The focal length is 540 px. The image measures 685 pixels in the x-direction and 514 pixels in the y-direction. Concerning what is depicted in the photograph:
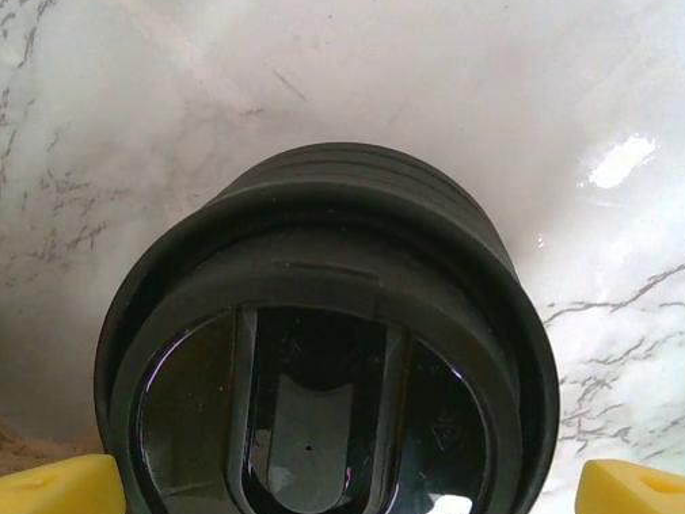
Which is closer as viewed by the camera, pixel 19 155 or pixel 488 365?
pixel 488 365

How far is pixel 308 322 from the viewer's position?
0.280ft

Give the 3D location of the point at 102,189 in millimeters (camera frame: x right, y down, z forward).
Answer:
(-63, -18, 141)

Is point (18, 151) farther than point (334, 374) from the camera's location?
Yes

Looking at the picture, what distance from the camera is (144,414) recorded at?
0.09 meters

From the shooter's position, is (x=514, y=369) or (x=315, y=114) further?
(x=315, y=114)

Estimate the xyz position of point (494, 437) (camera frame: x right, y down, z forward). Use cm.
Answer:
(2.4, 2.9, 8.4)

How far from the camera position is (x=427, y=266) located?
0.09m

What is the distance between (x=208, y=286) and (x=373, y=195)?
0.101ft

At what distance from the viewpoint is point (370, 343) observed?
8.5cm

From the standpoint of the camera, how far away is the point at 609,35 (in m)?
0.12

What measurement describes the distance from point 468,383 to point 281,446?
34 mm

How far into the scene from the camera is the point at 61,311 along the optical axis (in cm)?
15.6

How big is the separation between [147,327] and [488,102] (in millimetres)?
90

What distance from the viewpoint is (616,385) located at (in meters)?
0.15

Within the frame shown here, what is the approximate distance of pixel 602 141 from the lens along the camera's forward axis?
0.414 feet

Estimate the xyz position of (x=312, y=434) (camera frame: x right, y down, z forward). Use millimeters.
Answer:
(-5, 30, 89)

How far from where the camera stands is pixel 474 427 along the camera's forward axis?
85 millimetres

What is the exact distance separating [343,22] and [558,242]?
0.245ft

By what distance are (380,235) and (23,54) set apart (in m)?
0.10
